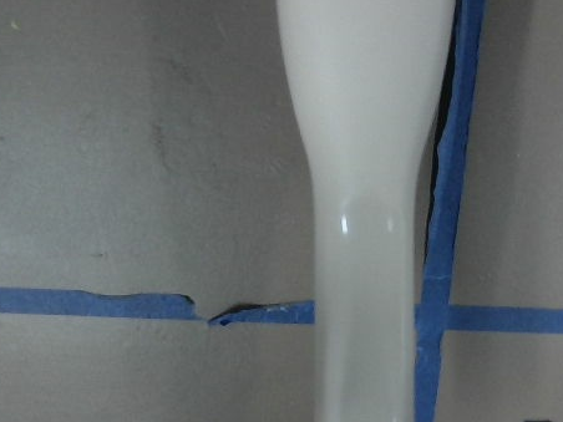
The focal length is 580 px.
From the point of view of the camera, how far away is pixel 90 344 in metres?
0.21

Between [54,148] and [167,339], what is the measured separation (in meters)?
0.08

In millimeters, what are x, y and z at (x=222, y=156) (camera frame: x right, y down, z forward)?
(-19, -17, 188)

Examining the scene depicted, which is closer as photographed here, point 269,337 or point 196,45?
point 196,45

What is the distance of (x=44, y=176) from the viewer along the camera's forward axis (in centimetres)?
19.4

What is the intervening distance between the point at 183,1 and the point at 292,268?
9.0cm

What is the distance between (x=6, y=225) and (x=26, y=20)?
0.221ft

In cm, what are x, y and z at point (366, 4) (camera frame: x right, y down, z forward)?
(1.8, -4.3, 12.0)

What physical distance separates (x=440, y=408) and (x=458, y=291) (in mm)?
49

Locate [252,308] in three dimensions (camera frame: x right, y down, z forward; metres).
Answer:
(-0.010, 0.034, 0.204)

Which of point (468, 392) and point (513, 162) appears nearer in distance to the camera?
point (513, 162)

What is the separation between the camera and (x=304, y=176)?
7.38 inches

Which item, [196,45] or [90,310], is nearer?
[196,45]

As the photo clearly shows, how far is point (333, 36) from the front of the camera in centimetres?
12.3

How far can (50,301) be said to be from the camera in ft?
0.69

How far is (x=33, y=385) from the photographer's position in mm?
221

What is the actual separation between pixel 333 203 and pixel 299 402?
0.366 ft

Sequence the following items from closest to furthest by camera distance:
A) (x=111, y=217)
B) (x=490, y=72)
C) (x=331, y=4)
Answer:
(x=331, y=4) → (x=490, y=72) → (x=111, y=217)

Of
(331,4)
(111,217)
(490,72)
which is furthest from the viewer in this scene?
(111,217)

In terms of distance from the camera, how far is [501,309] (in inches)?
7.73

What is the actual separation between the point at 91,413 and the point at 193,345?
5.2 centimetres

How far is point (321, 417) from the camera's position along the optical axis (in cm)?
13.6

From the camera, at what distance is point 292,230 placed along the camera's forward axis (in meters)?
0.19
